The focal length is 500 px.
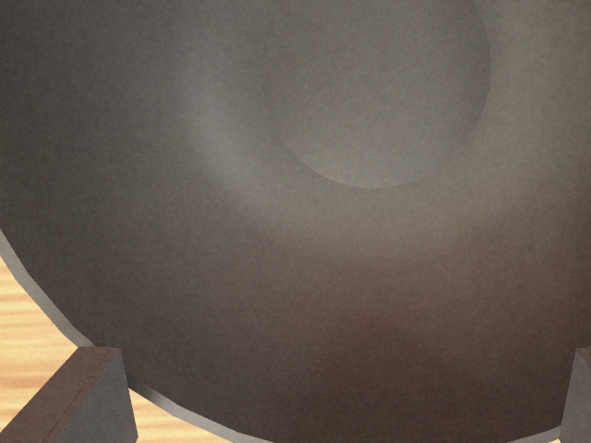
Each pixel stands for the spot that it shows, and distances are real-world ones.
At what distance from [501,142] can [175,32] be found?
0.092 m

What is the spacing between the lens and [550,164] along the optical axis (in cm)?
13.0

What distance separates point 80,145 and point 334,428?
86 mm

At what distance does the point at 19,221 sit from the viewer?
10.1 cm

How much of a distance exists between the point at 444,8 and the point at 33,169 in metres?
0.106

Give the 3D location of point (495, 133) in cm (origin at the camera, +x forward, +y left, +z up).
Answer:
(13.7, -5.7, 2.5)

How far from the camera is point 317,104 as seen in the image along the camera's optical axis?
0.141 metres

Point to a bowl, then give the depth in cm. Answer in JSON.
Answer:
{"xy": [352, 198], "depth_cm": 14.7}

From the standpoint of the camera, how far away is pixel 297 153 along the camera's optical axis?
0.146 m

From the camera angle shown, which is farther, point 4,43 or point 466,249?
point 466,249

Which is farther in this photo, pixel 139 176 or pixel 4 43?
pixel 139 176

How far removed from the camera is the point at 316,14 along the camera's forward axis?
0.133 meters

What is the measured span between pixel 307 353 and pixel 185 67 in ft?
0.266

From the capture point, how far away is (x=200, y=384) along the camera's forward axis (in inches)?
4.41

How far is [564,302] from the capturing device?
0.386ft

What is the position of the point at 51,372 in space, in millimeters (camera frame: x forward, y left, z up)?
(182, 85, -53)

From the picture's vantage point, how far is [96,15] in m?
0.114
